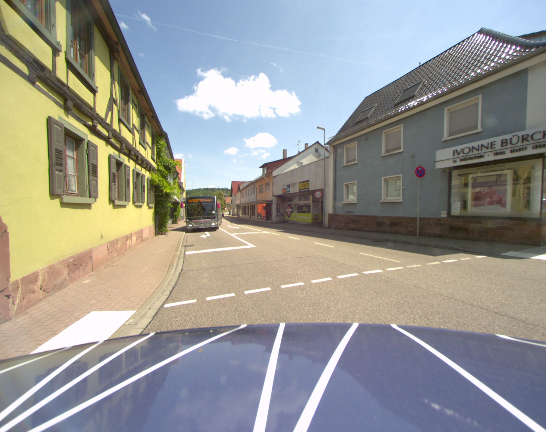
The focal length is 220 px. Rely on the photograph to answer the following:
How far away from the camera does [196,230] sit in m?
21.1

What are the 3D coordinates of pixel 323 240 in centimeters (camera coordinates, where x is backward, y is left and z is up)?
(-1186, -283, -135)

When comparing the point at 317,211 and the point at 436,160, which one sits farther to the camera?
the point at 317,211

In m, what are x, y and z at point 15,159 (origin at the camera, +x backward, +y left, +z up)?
(-3.39, 3.79, 0.83)

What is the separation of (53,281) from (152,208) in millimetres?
9522

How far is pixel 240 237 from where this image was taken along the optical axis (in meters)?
14.0

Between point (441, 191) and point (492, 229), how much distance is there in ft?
7.96

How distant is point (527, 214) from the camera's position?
7.60 m

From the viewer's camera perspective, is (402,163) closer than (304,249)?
No

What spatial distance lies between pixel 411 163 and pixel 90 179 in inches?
507

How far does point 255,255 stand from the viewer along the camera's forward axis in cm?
833

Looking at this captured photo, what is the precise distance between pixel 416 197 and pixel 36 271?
520 inches

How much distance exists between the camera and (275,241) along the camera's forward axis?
1185 cm

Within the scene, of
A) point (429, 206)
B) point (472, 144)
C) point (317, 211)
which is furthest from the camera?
point (317, 211)

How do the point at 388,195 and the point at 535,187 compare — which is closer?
the point at 535,187

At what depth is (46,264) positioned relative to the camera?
404 centimetres

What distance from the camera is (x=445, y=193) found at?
368 inches

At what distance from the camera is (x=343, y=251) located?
843 centimetres

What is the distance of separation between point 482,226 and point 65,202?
43.2ft

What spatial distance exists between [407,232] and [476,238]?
115 inches

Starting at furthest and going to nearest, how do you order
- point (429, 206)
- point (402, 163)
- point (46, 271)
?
point (402, 163) → point (429, 206) → point (46, 271)

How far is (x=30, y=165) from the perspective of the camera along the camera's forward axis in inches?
146

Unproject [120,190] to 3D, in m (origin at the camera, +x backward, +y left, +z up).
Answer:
(-8.03, 5.42, 0.92)
